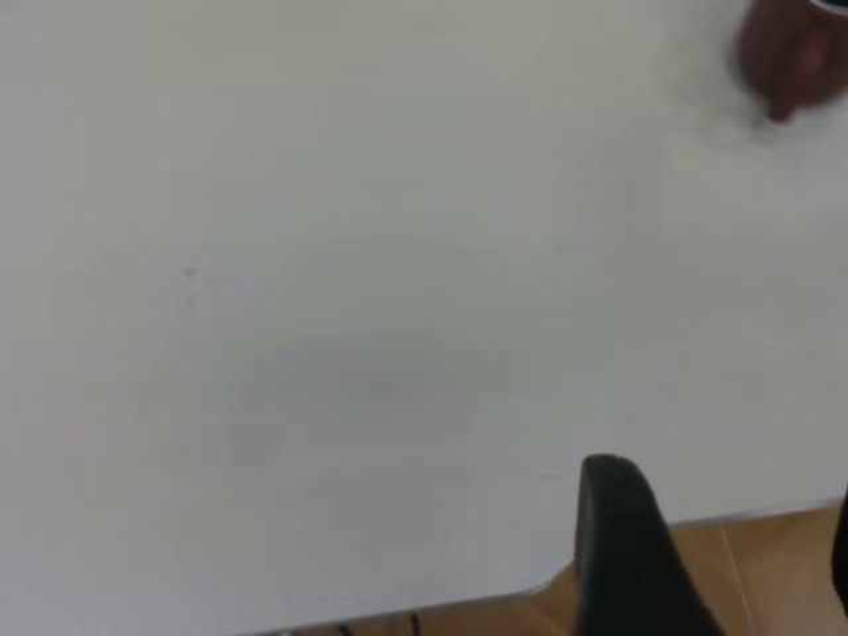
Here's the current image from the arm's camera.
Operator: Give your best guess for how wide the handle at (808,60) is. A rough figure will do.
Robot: 2 centimetres or so.
